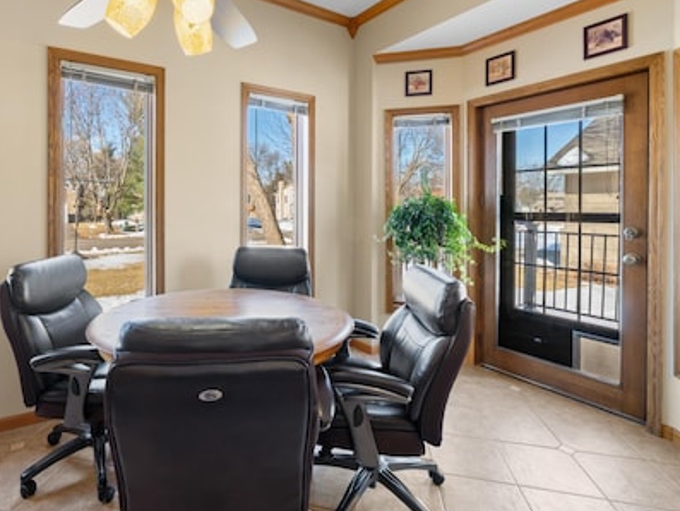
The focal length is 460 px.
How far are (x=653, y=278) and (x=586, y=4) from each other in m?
1.72

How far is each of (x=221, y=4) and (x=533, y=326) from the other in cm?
311

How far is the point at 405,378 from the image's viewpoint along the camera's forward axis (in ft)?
6.57

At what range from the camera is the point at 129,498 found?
1.24m

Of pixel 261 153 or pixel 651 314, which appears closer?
pixel 651 314

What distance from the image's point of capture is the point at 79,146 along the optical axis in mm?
2628

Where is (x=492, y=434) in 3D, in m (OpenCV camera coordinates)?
(0.82, 0.99, 2.87)

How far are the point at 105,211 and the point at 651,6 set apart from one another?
11.4ft

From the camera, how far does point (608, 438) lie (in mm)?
2939

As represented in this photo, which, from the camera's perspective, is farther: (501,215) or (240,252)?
(501,215)

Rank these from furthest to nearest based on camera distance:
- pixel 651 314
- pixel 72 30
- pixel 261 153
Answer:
pixel 261 153
pixel 651 314
pixel 72 30

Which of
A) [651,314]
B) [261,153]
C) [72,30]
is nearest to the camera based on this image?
[72,30]

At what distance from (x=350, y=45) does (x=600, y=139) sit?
6.79 feet

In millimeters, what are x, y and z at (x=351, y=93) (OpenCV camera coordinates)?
(82, -1457, 4057)

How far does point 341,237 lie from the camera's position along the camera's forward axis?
4.08 metres

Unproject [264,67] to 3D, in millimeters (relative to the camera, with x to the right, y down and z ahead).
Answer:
(-601, -1471, 3423)

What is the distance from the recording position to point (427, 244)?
11.5 feet

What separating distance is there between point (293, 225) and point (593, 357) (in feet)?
7.44

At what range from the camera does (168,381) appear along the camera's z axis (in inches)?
42.6

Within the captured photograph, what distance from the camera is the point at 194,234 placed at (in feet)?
10.3

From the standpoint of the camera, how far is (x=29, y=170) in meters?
2.38

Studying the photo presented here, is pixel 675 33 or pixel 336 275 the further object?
pixel 336 275

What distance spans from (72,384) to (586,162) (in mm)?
3314
